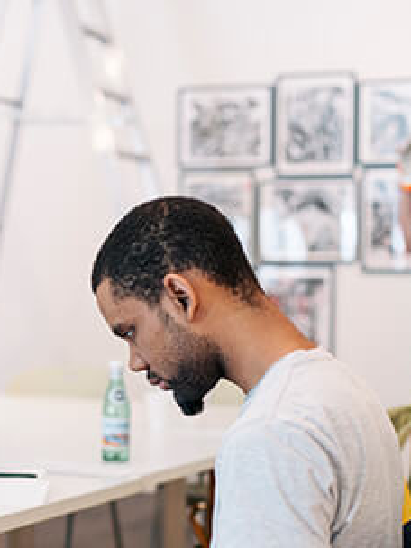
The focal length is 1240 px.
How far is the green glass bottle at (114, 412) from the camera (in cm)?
285.5
